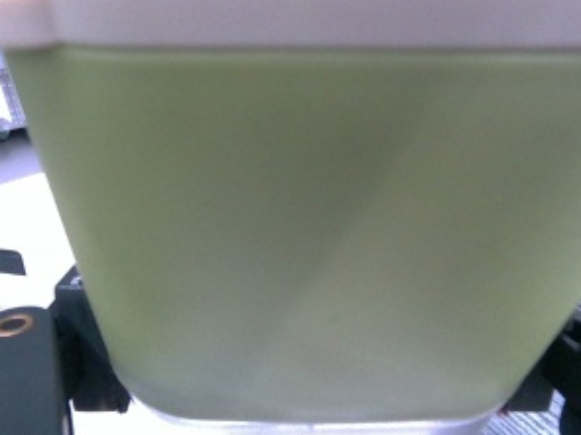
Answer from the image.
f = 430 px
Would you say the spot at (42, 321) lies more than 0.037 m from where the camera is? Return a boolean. true
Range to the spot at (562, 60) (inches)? 1.6 in
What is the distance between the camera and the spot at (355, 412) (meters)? 0.075 m
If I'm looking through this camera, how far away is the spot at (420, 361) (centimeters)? 6.8 cm
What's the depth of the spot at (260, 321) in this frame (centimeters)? 6.0 cm
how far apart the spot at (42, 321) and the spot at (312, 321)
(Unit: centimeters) 4.6 cm
